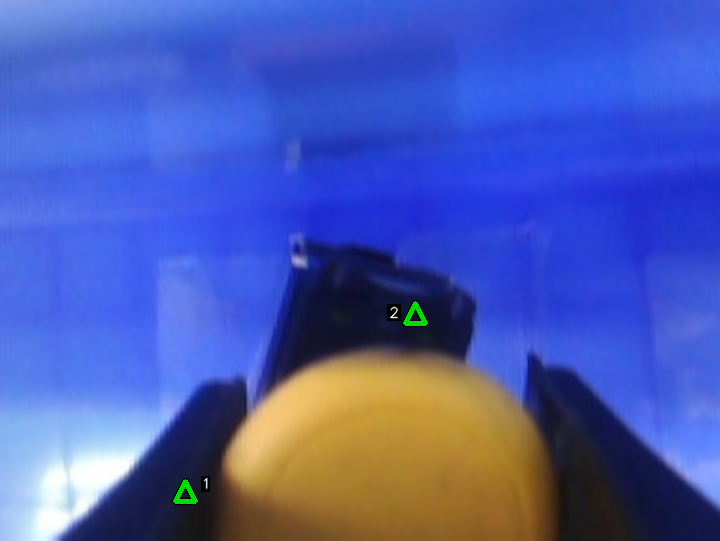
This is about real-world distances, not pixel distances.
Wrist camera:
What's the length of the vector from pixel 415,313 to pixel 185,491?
2 inches
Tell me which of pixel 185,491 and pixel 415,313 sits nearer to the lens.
pixel 185,491
